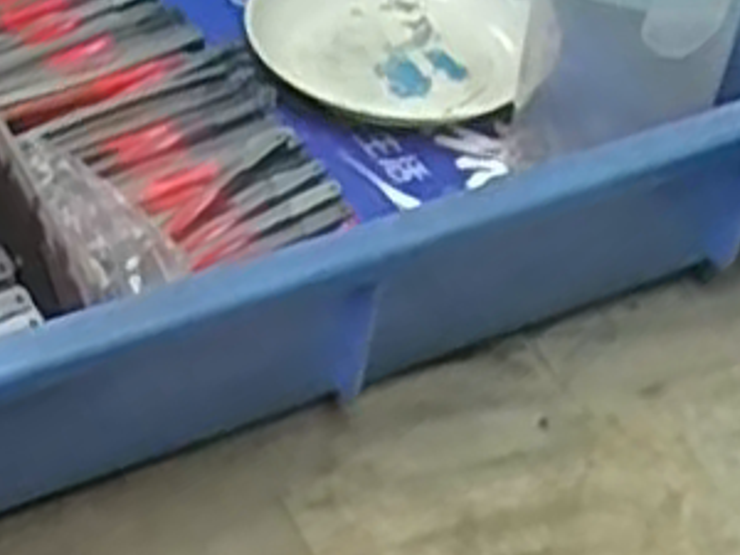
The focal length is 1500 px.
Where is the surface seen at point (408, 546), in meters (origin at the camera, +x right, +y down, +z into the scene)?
(0.011, 0.079, 0.443)

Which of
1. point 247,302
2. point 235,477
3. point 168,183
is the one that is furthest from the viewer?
point 168,183

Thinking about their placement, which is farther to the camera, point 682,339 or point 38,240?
point 682,339

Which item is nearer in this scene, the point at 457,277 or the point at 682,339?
the point at 457,277

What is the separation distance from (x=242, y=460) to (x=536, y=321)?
0.386 ft

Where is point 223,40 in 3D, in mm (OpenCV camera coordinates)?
(-56, -90, 573)

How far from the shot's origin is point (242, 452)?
0.457m

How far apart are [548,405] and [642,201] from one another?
0.234ft

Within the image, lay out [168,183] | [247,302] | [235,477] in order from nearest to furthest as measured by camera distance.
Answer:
1. [247,302]
2. [235,477]
3. [168,183]

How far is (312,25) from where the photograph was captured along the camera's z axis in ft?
2.015

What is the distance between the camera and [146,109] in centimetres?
53.4

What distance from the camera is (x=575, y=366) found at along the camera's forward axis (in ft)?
1.673

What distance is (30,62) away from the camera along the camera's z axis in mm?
553

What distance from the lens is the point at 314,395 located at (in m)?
0.466

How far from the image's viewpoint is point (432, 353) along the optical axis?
1.627 ft

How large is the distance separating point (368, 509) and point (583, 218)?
0.356 feet

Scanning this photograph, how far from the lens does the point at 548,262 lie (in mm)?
482

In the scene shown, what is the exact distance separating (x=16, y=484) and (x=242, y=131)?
0.165m

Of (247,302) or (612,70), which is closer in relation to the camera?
(247,302)

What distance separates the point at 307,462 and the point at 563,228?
10.4 cm

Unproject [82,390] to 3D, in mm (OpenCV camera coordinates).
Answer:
(-76, 30, 392)

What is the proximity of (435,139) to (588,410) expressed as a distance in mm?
135

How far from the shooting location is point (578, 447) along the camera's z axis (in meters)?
0.485
